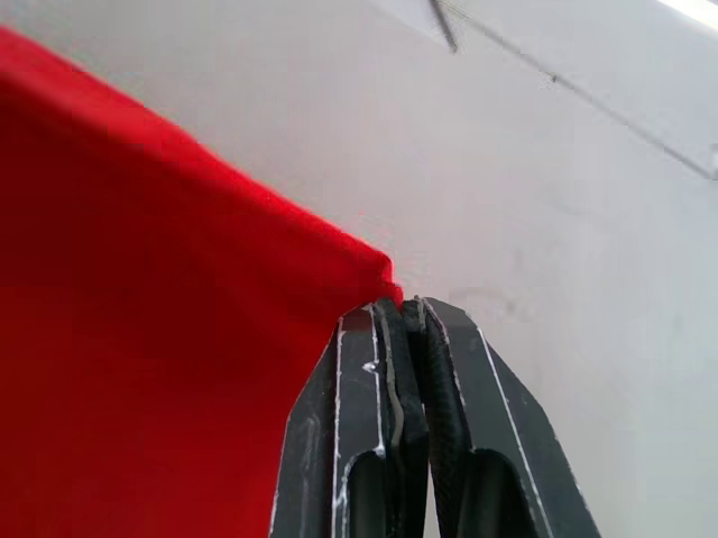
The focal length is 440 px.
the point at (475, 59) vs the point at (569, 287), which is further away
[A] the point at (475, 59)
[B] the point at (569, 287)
A
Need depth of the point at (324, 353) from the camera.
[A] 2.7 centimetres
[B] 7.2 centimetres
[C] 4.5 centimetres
B
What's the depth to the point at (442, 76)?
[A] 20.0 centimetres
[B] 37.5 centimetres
A
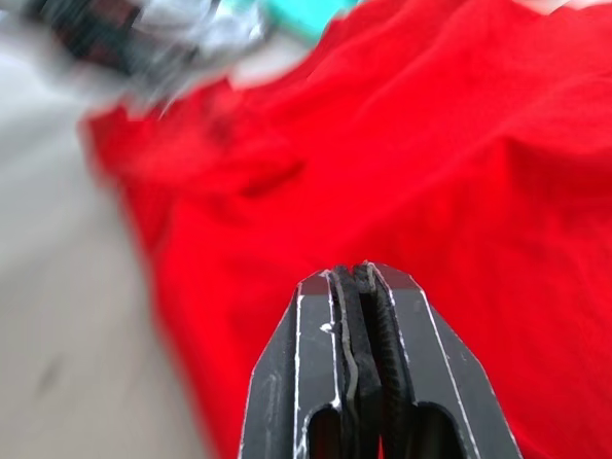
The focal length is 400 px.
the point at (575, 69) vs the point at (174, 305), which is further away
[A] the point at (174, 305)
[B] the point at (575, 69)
B
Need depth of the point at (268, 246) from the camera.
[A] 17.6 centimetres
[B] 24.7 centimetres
A
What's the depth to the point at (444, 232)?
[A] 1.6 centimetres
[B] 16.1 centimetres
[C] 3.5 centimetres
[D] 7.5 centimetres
B
